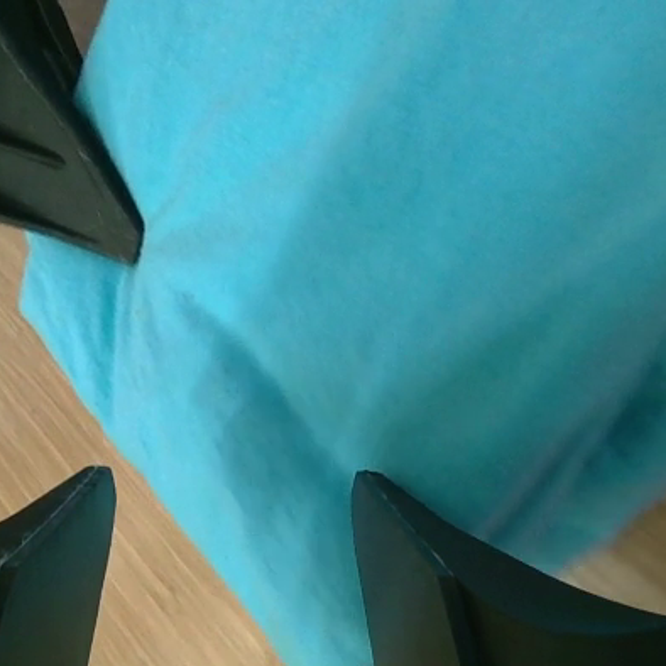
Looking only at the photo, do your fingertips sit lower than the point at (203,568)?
no

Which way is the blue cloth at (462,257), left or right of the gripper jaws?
right

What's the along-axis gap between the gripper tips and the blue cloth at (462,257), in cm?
2.5 cm

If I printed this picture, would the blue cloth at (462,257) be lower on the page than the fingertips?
no

